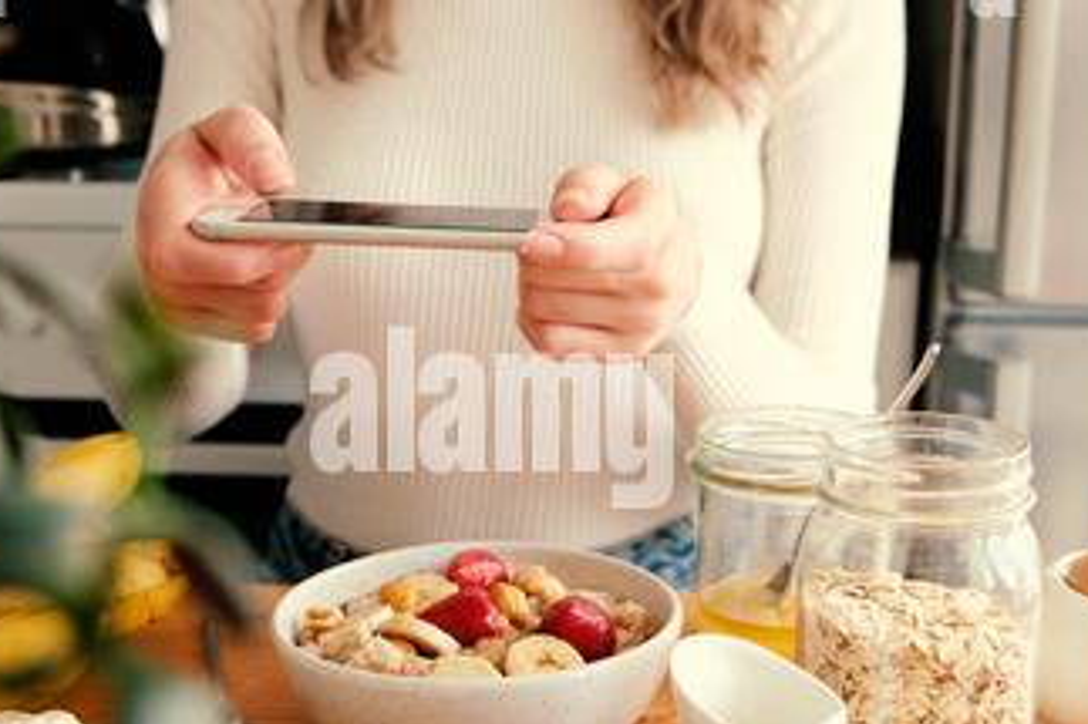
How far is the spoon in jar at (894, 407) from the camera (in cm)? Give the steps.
Endpoints: (939, 339), (769, 597)
True size ≈ 15.4 cm
Size in the image = sqrt((939 - 769)^2 + (597 - 339)^2) = 309 px
Focal length ≈ 1640 px
Distance from the camera = focal length * true size / size in the image = 1640 * 15.4 / 309 = 81.7 cm
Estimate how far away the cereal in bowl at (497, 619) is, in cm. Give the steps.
Endpoints: (298, 623), (656, 623)
True size ≈ 15.1 cm
Size in the image = 656 - 298 = 358 px
Distance from the camera = focal length * true size / size in the image = 1640 * 15.1 / 358 = 69.2 cm
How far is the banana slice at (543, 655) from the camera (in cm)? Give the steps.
Endpoints: (502, 669), (585, 661)
True size ≈ 3.3 cm
Size in the image = sqrt((585 - 502)^2 + (669 - 661)^2) = 83 px
Distance from the camera = focal length * true size / size in the image = 1640 * 3.3 / 83 = 65.2 cm
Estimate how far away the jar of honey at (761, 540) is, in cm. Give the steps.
Endpoints: (780, 407), (721, 633)
True size ≈ 11.7 cm
Size in the image = sqrt((780 - 721)^2 + (633 - 407)^2) = 234 px
Distance from the camera = focal length * true size / size in the image = 1640 * 11.7 / 234 = 82.0 cm
